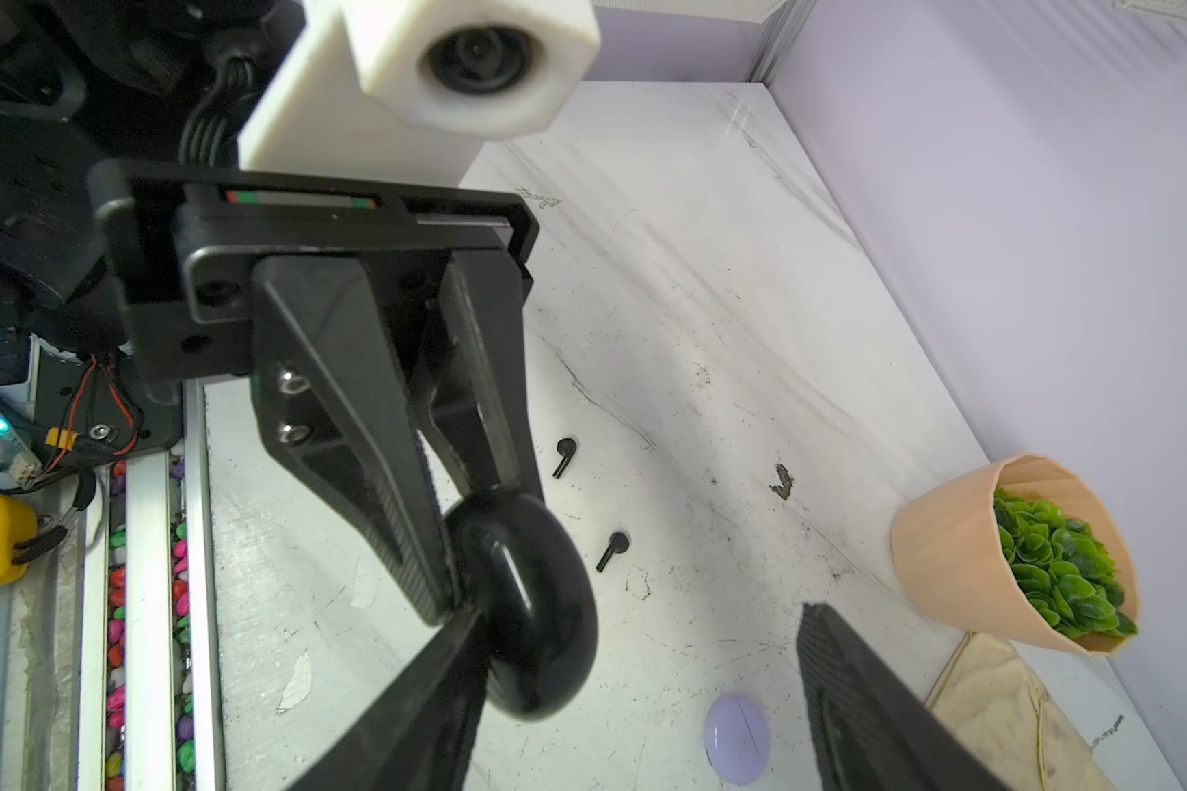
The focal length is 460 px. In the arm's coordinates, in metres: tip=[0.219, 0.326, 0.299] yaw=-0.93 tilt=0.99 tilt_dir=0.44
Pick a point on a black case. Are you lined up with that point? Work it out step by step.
Black case: pixel (530, 604)
Spot straight below the gripper: (521, 631)
Error right in the image ≈ -0.021 m
Error up in the image ≈ 0.005 m
Image right, in the arm's axes = (cos(yaw), sin(yaw)) = (cos(-0.93), sin(-0.93)) = (0.598, -0.802)
Image up, in the arm's axes = (-sin(yaw), cos(yaw)) = (0.802, 0.598)
Move = error right · image right + error up · image up = -0.021 · (0.598, -0.802) + 0.005 · (0.802, 0.598) = (-0.009, 0.020) m
Goal = tip + move = (0.219, 0.326) + (-0.009, 0.020) = (0.210, 0.346) m
Length of the move = √((-0.009)² + 0.020²) = 0.022 m
Lined up (within 0.02 m)? 0.022 ≥ 0.02, so no
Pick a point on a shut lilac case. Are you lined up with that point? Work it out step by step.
Shut lilac case: pixel (737, 737)
Spot straight below the gripper: (521, 631)
Error right in the image ≈ 0.156 m
Error up in the image ≈ -0.062 m
Image right, in the arm's axes = (cos(yaw), sin(yaw)) = (cos(-0.93), sin(-0.93)) = (0.598, -0.802)
Image up, in the arm's axes = (-sin(yaw), cos(yaw)) = (0.802, 0.598)
Move = error right · image right + error up · image up = 0.156 · (0.598, -0.802) + (-0.062) · (0.802, 0.598) = (0.044, -0.162) m
Goal = tip + move = (0.219, 0.326) + (0.044, -0.162) = (0.263, 0.164) m
Length of the move = √(0.044² + (-0.162)²) = 0.168 m
Lined up (within 0.02 m)? 0.168 ≥ 0.02, so no
